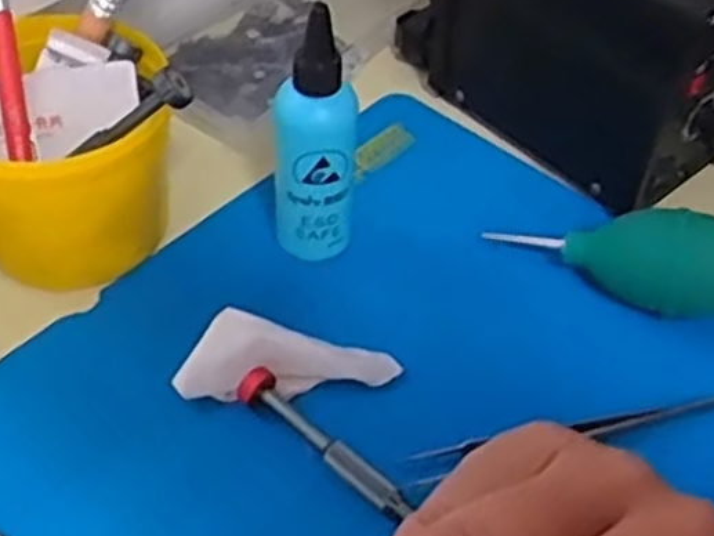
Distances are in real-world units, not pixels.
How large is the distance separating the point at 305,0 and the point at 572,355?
1.010ft

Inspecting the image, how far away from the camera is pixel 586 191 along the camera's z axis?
21.19 inches

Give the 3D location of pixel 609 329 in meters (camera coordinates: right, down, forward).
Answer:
(0.121, 0.029, 0.483)

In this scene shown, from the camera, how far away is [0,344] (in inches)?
18.09

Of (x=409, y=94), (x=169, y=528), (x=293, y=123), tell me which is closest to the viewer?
(x=169, y=528)

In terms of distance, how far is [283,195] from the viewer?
47.8 cm

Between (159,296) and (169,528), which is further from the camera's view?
(159,296)

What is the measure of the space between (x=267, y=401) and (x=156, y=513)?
66 millimetres

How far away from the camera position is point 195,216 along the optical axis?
1.753 feet

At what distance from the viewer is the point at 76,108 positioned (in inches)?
18.64

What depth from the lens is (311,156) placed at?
452 mm

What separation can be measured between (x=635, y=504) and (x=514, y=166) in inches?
14.71

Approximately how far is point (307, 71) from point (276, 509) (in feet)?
0.605

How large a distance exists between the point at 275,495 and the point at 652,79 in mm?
264

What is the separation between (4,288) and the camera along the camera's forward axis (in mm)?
477

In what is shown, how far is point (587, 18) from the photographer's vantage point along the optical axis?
483 mm

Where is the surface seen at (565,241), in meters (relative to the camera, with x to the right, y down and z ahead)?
(0.103, -0.014, 0.494)

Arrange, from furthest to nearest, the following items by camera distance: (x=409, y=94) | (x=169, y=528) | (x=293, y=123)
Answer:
(x=409, y=94) > (x=293, y=123) > (x=169, y=528)

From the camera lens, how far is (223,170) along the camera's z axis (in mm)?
547

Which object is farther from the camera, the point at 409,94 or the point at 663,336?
the point at 409,94

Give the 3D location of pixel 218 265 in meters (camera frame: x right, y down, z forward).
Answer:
(-0.068, -0.001, 0.491)

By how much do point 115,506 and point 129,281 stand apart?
0.410 ft
